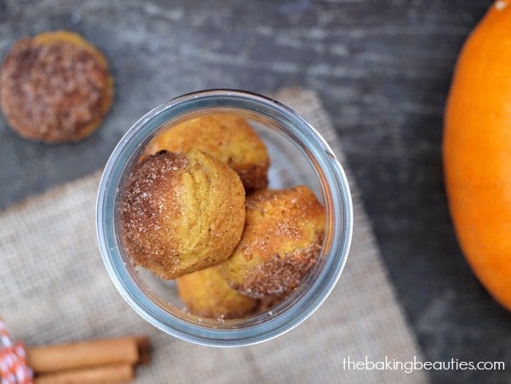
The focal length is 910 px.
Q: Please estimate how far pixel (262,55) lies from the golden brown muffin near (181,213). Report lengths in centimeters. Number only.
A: 15.2
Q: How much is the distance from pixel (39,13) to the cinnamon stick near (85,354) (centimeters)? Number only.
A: 16.5
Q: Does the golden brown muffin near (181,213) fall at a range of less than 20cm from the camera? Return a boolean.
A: False
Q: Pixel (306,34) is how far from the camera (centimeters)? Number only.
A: 44.2
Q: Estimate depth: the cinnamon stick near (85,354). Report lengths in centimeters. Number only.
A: 41.8
